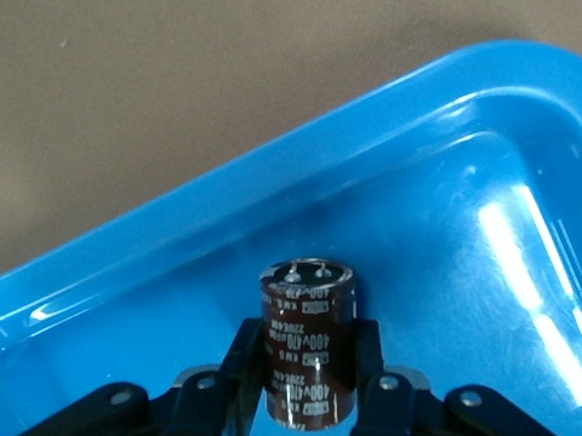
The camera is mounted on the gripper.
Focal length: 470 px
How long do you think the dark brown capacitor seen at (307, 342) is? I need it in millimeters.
52 millimeters.
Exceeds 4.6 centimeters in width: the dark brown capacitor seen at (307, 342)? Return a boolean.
False
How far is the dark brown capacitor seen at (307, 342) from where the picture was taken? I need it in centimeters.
13.8 centimeters.
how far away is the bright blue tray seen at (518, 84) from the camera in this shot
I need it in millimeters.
116 millimeters.
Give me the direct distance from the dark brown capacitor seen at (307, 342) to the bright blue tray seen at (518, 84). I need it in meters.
0.092 meters.
